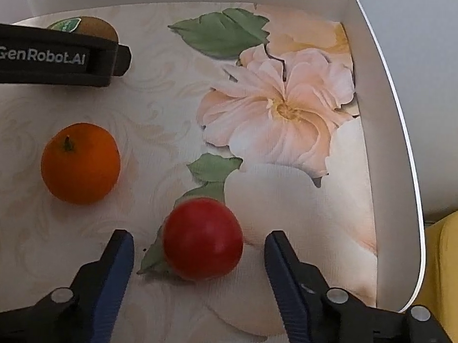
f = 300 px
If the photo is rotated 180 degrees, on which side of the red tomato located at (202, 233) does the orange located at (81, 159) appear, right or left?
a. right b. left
a

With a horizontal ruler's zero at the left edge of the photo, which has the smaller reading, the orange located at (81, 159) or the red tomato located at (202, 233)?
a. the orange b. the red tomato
a

